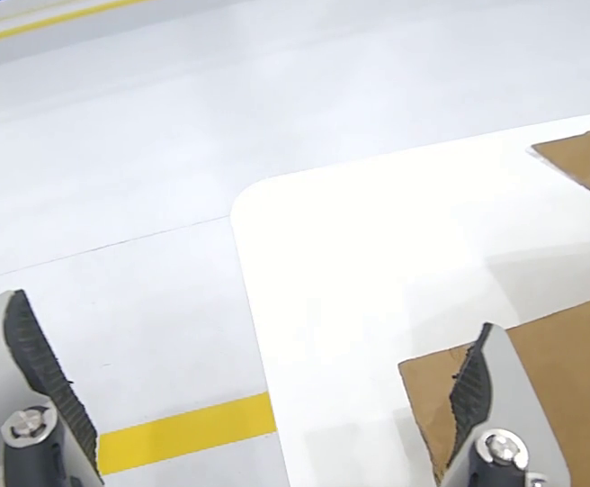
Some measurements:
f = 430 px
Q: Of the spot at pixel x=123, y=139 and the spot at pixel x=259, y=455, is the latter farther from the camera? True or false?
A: false
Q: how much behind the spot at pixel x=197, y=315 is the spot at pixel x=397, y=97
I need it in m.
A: 0.54
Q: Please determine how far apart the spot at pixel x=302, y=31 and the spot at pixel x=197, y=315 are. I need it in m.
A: 1.45
